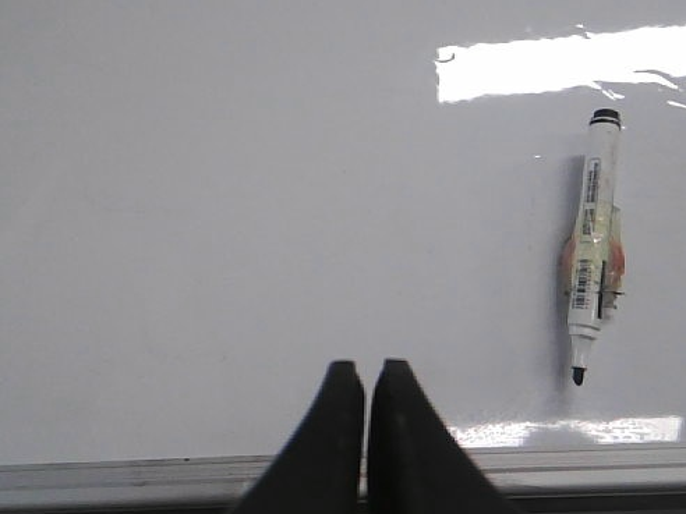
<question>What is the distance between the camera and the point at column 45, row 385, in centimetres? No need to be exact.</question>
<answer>approx. 34 cm</answer>
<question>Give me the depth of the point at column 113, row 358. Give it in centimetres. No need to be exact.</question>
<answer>approx. 34 cm</answer>
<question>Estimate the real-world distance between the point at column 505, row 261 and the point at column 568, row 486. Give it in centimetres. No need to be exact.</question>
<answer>approx. 11 cm</answer>
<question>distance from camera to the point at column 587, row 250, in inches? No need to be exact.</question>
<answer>approx. 13 in</answer>
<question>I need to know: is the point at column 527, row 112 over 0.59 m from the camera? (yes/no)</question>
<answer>no</answer>
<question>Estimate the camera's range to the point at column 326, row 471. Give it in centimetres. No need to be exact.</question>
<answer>approx. 8 cm</answer>
